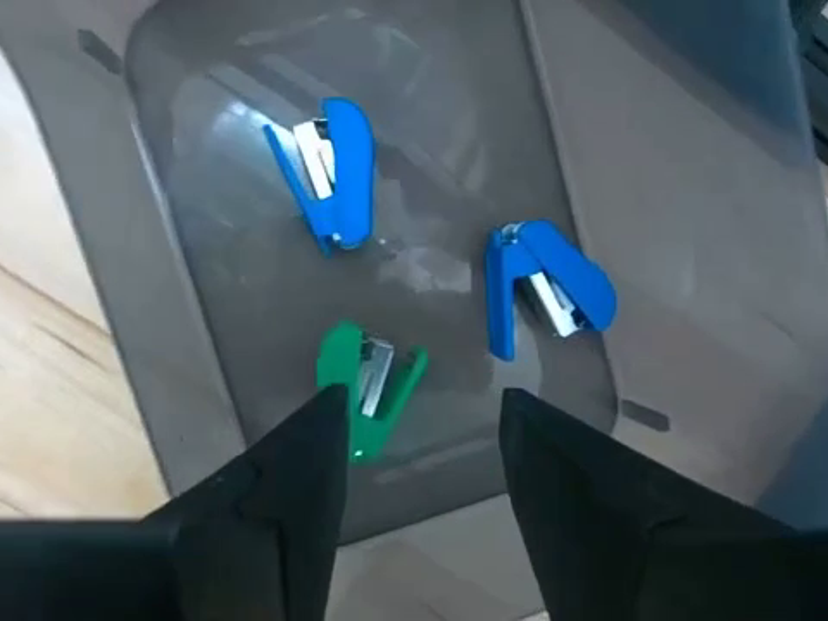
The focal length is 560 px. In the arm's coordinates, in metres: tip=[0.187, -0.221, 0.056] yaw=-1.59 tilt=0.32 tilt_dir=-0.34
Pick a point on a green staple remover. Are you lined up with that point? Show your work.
Green staple remover: at (356, 354)
Going straight down, the gripper lands at: (391, 368)
Gap right in the image ~ -0.010 m
Gap up in the image ~ 0.005 m
Image right, in the arm's axes = (cos(yaw), sin(yaw)) = (cos(-1.59), sin(-1.59)) = (-0.019, -1.000)
Image up, in the arm's axes = (-sin(yaw), cos(yaw)) = (1.000, -0.019)
Move = gap right * image right + gap up * image up = -0.010 * (-0.019, -1.000) + 0.005 * (1.000, -0.019) = (0.005, 0.010) m
Goal = tip + move = (0.187, -0.221) + (0.005, 0.010) = (0.192, -0.211) m
Length of the move = sqrt(0.005**2 + 0.010**2) = 0.011 m
Lined up (within 0.02 m)? 0.011 < 0.02, so yes
